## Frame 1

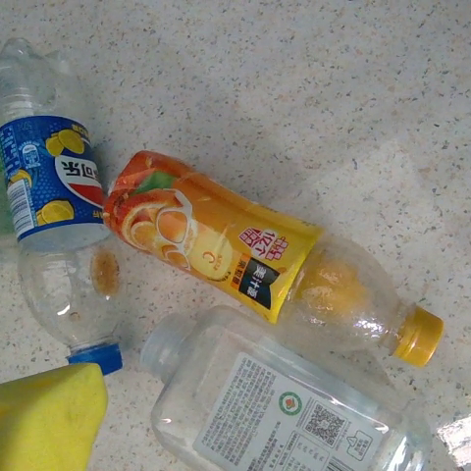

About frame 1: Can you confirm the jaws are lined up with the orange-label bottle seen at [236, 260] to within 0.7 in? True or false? false
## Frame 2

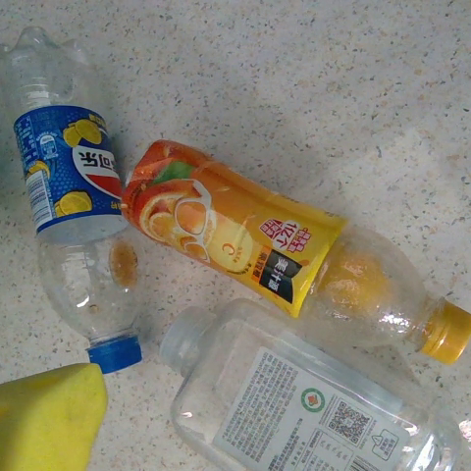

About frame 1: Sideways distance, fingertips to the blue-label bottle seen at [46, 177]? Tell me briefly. Estimate: 6.1 in left.
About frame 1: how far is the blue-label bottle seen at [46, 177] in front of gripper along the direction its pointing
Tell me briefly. The blue-label bottle seen at [46, 177]: 6.4 in.
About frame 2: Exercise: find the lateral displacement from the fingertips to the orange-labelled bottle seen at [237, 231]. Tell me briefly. Probably 1.1 in left.
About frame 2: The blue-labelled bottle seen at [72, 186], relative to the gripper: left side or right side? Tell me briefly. Confirmed: left.
